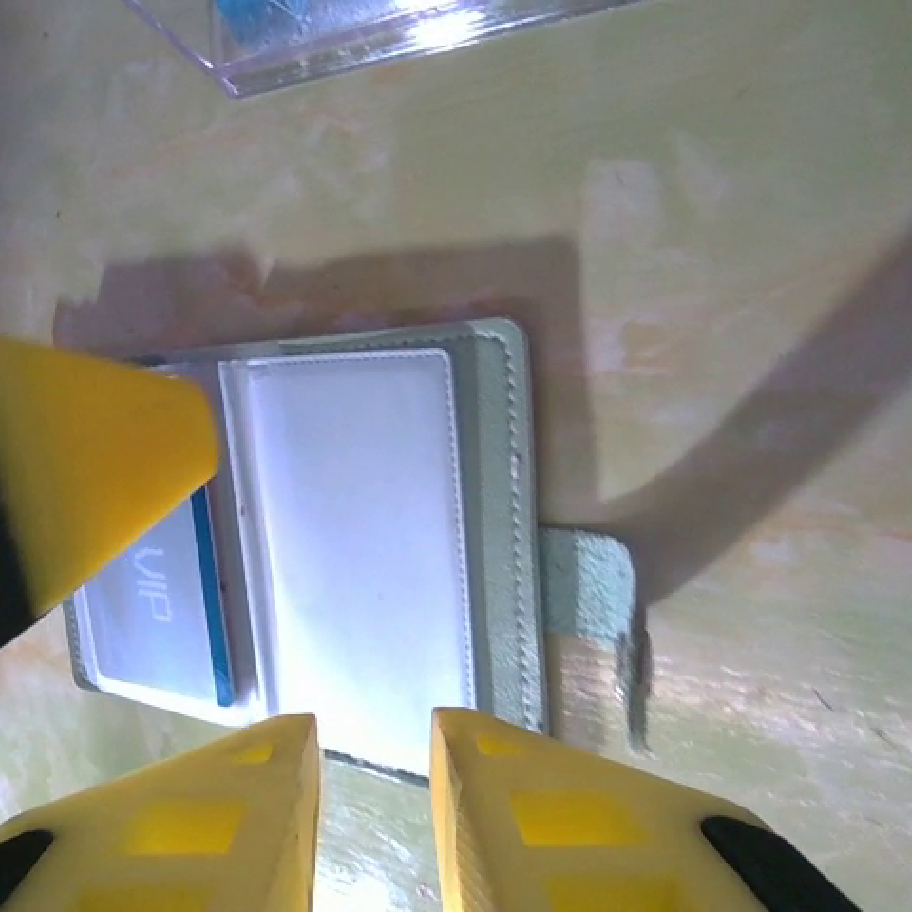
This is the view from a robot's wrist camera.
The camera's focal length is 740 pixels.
Query: Sideways bump of the blue credit card seen at (154, 607) with the gripper: leading edge is left or right, camera view?
a. left b. right
Result: a.
Query: Suppose the blue credit card seen at (154, 607) and a cup placed at the exact middle of the image trade positions. Which way does the blue credit card seen at (154, 607) travel, right or left?
a. right b. left
Result: a.
